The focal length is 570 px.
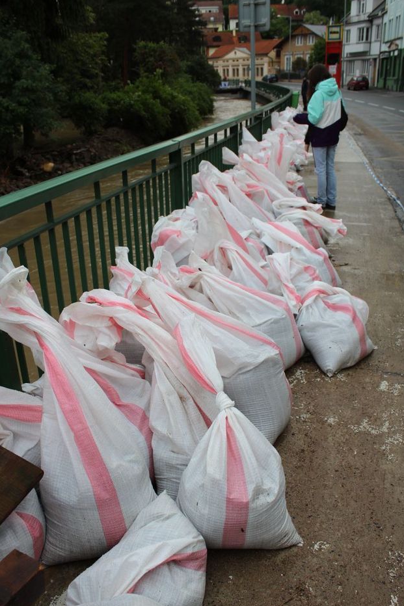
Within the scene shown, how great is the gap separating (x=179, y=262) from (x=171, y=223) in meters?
0.27

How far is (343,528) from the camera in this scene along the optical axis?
192 cm

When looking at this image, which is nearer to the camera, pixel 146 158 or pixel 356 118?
pixel 146 158

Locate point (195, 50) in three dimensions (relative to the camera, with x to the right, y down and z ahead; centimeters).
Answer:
(-60, -2338, 5275)

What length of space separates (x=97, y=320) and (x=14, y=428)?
49 centimetres

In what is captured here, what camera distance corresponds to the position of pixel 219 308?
271 cm

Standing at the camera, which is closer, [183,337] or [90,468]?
[90,468]

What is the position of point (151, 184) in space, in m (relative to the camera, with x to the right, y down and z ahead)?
(-0.35, -0.82, 3.94)

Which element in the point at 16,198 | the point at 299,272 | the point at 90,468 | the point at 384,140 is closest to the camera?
the point at 90,468

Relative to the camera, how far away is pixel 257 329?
8.57 feet

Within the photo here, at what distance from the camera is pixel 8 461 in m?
1.63

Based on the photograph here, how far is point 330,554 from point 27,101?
1688 centimetres

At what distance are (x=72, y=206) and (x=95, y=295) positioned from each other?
34.1 feet

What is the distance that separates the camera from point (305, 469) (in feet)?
7.34

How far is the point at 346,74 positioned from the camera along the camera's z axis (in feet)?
240

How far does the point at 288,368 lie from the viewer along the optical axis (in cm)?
298

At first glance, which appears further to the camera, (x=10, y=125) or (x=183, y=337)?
(x=10, y=125)

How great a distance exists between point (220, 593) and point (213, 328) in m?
0.97

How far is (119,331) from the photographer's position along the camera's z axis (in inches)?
84.8

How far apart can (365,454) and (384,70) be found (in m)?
60.7

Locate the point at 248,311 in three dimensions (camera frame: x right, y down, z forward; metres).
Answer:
(0.23, 0.04, 2.75)

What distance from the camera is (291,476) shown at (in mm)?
2199

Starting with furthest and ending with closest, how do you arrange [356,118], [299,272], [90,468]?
1. [356,118]
2. [299,272]
3. [90,468]
